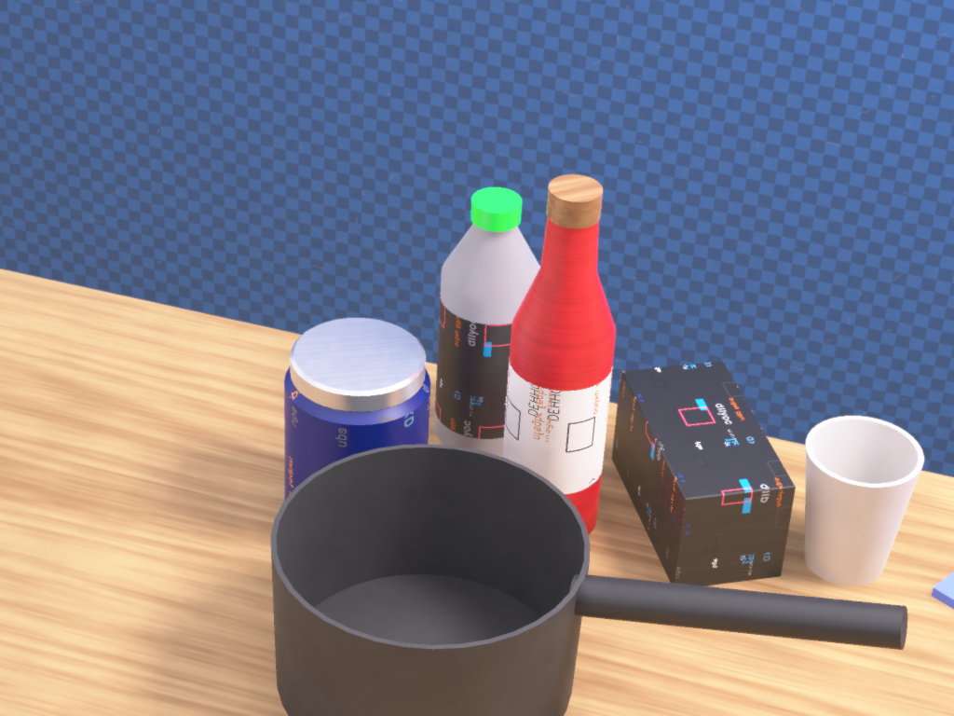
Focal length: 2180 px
Question: Quick one: depth of the surface at (709, 395)? [m] Leave out the unit.
Answer: 1.33

Question: What is the distance between the camera and the surface at (875, 610)? [m] Leave out the unit.
Answer: 1.09

Question: Quick one: depth of the box at (701, 475)? [m] Leave out the unit.
Answer: 1.26

